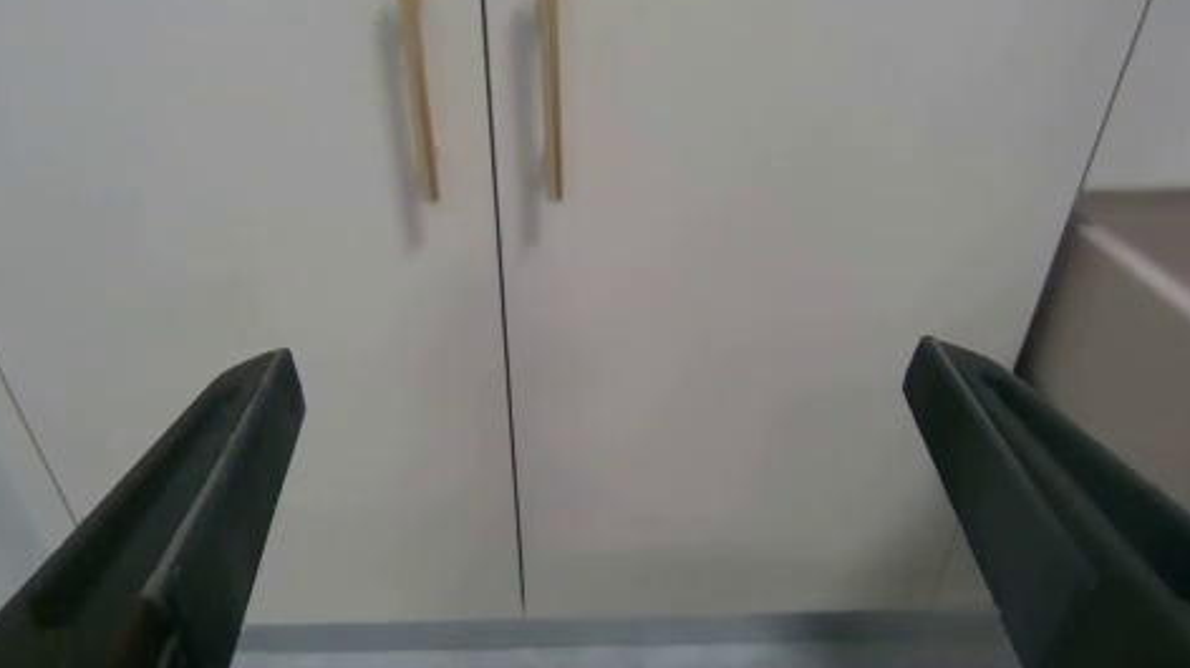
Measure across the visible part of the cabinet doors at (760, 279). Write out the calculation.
True size ~ 39.9 cm
Opposite edges: (505, 279), (1042, 279)
Size in pixels = 1042 - 505 = 537 px
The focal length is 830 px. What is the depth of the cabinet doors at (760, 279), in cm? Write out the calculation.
Depth = focal length * true size / size in pixels = 830 * 39.9 / 537 = 61.7 cm
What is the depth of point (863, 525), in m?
0.76
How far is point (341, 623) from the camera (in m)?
0.84
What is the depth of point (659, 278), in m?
0.60
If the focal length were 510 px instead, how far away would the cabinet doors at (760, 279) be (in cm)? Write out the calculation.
Depth = focal length * true size / size in pixels = 510 * 39.9 / 537 = 37.9 cm
